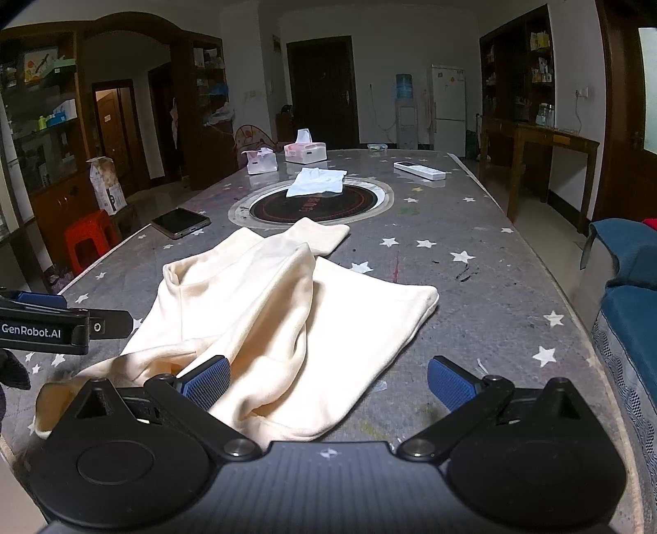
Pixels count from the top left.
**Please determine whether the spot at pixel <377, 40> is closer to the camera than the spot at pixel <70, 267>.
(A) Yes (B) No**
(B)

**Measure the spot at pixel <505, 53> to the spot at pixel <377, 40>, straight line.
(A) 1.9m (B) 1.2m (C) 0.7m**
(A)

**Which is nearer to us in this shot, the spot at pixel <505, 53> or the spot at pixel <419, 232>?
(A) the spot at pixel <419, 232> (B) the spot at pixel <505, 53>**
(A)

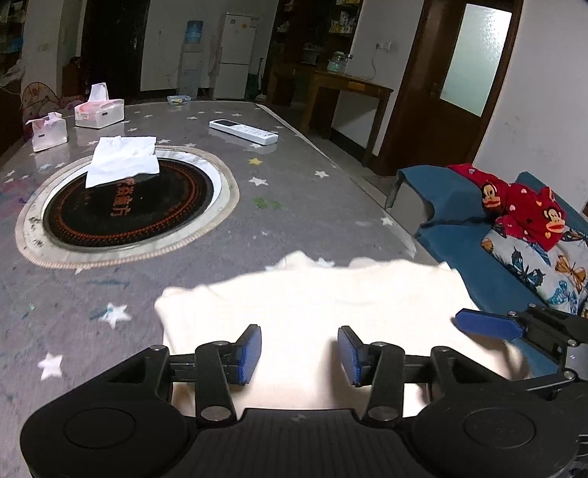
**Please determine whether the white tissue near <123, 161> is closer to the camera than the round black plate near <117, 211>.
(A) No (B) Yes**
(A)

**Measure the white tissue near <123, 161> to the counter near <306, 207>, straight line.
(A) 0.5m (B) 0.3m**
(B)

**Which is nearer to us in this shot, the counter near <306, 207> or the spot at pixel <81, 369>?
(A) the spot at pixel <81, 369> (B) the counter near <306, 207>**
(A)

